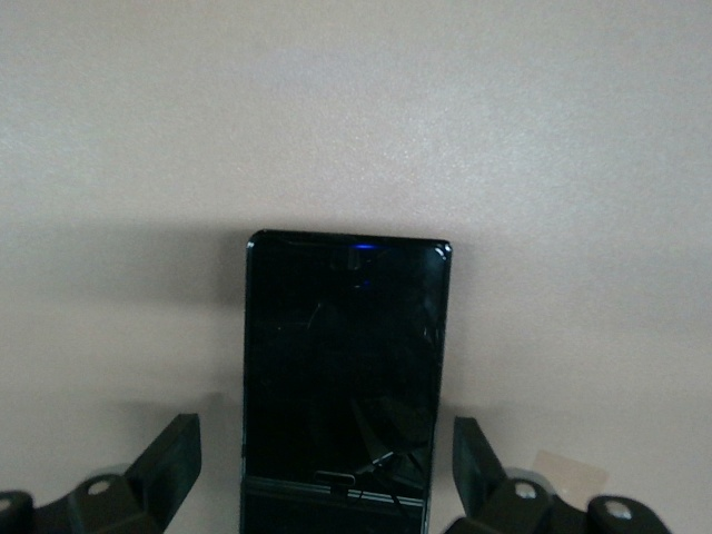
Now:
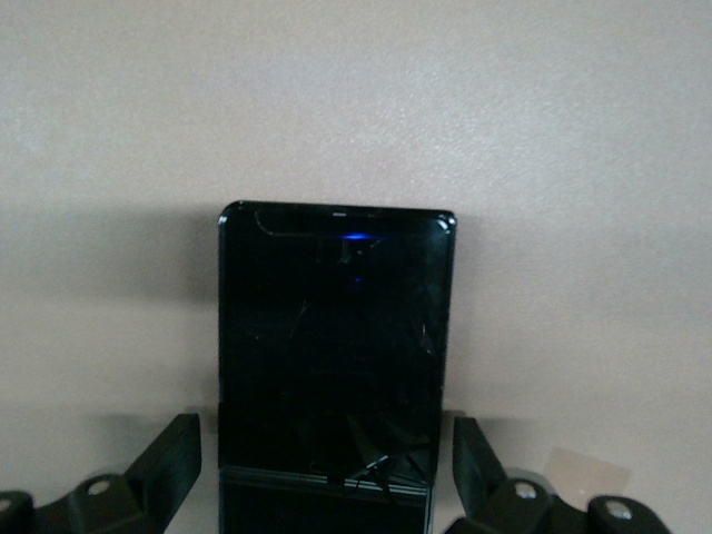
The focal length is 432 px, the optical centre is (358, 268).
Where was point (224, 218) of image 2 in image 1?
[251, 244]
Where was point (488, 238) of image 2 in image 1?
[481, 263]
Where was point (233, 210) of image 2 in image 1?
[259, 237]
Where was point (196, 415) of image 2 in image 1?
on the gripper
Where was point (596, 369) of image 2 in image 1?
[577, 380]
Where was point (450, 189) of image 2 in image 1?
[447, 220]
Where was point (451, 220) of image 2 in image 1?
[447, 248]
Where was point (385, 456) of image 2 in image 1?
[390, 453]
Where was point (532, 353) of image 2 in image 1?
[519, 364]
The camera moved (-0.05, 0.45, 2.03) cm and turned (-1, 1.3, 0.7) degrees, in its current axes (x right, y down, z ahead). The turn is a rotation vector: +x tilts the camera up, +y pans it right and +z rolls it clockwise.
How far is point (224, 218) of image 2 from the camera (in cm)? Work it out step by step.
Match in image 1: (251, 244)
Lens distortion: small
Corrected for the turn = (251, 244) rotated by (1, -1.3, -0.7) degrees = (240, 238)
Disparity in y = 238 - 218 = 20 px
Pixels from centre = 238 - 268 = -30 px
Depth = (focal length * move down - pixels from centre * move ahead) / disparity = (432 * 0.45 - (-30) * 2.03) / 20 = (194.4 - (-60.9)) / 20 = 255.3 / 20 = 12.8 cm
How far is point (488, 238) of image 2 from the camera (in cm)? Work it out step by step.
Match in image 1: (481, 263)
Lens distortion: small
Corrected for the turn = (481, 263) rotated by (1, -1.3, -0.7) degrees = (470, 254)
Disparity in x = 470 - 488 = -18 px
Pixels from centre = 470 - 358 = 112 px
Depth = (focal length * move right - pixels from centre * move ahead) / disparity = (432 * (-0.05) - 112 * 2.03) / (-18) = (-21.6 - 227.36) / (-18) = -248.96 / (-18) = 13.8 cm
